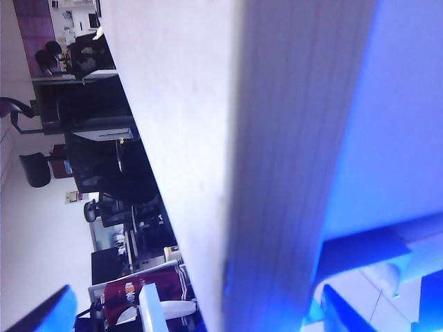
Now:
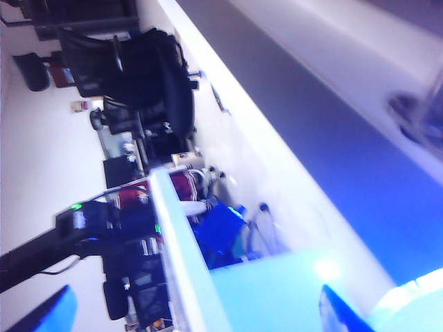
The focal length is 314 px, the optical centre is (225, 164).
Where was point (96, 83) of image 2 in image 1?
[95, 179]
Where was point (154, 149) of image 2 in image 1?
[145, 241]
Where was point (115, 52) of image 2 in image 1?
[116, 155]
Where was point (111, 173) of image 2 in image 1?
[99, 267]
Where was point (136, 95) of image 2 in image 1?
[131, 191]
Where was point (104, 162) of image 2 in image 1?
[92, 254]
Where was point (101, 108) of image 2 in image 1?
[96, 200]
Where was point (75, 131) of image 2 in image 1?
[67, 222]
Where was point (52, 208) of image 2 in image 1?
[33, 305]
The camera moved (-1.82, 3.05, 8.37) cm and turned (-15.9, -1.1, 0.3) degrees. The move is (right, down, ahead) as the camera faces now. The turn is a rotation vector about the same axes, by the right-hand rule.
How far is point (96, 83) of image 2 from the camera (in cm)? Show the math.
Match in image 1: (95, 179)
Lens distortion: small
Without the rotation = (95, 179) rotated by (15.9, 1.1, -0.3) degrees = (99, 91)
Parallax in y = 91 − 83 = 8 px, too small to triangulate
Depth ≈ 174.7 cm
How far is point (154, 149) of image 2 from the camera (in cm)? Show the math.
Match in image 1: (145, 241)
Lens distortion: small
Without the rotation = (145, 241) rotated by (15.9, 1.1, -0.3) degrees = (154, 153)
Parallax in y = 153 − 149 = 4 px, too small to triangulate
Depth ≈ 360.1 cm
